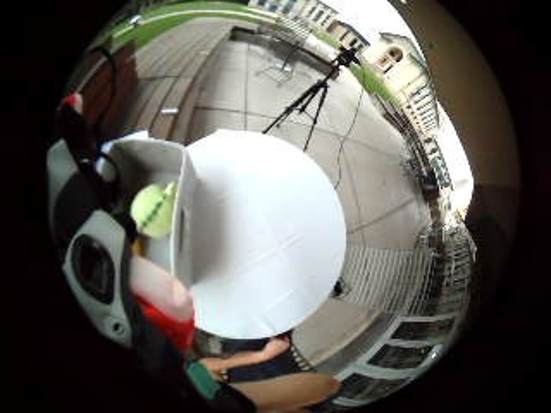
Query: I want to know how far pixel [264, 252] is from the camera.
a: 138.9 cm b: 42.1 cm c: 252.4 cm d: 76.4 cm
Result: b
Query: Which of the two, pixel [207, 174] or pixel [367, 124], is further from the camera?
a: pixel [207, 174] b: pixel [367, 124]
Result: b
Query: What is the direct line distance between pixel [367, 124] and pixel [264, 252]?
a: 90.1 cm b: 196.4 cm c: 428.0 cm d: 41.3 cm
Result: c
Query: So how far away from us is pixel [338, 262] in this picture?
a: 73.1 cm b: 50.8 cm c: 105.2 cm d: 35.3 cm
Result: b
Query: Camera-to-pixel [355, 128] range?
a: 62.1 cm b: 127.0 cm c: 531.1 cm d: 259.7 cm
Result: d
